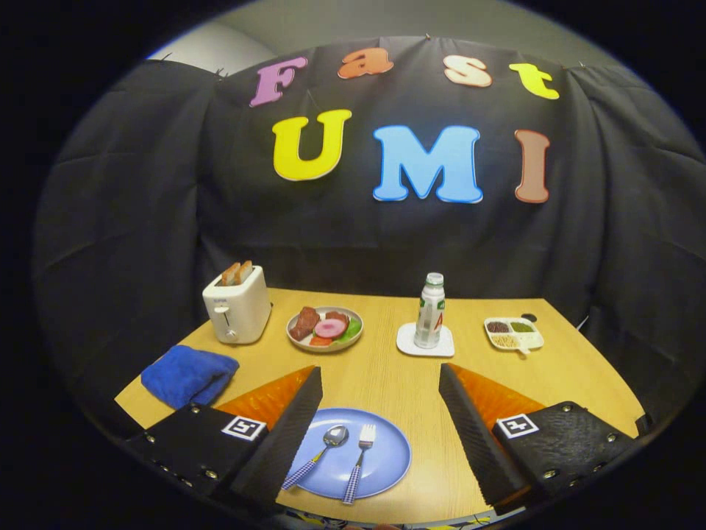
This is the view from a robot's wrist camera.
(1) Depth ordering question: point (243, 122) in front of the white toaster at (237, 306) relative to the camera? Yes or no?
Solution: No
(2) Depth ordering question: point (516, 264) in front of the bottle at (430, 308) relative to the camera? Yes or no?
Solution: No
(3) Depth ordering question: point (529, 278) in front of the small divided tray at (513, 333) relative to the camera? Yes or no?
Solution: No
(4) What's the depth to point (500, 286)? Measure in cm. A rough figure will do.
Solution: 70 cm
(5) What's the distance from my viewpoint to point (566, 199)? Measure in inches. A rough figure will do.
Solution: 21 in
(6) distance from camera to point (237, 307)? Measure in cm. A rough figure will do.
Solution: 53 cm
